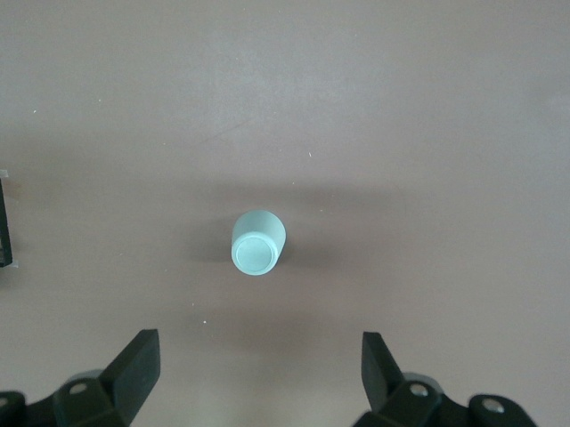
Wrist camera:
| distance from camera to point (491, 411) (centimeters) | 9.3 |
| depth reading for point (81, 195) (centimeters) | 48.1 |
| depth to point (365, 310) (centimeters) | 52.9 |
| depth to point (165, 194) (centimeters) | 48.3 |
| distance from point (165, 194) to point (81, 195) (centimeters) | 11.8 |
| point (160, 157) camera depth (centimeters) | 47.0 |
| distance point (365, 310) to point (491, 411) (centimeters) | 45.0 |
